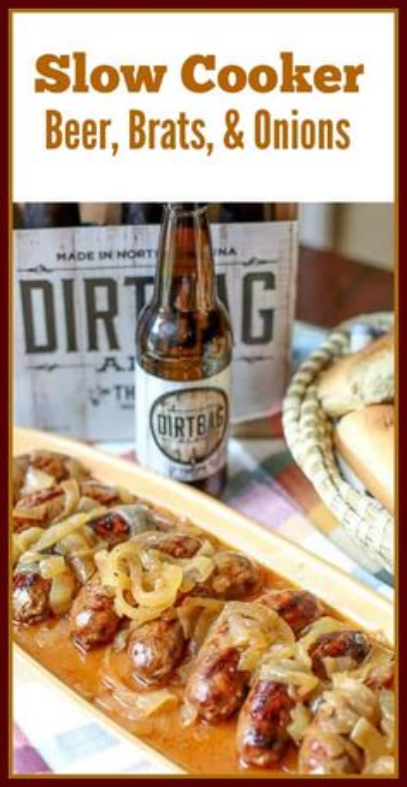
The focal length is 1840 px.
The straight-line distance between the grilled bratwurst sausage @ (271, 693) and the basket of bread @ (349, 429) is 253 millimeters.
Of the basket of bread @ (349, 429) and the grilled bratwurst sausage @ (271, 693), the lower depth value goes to the grilled bratwurst sausage.
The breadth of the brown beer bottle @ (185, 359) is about 57 millimeters.
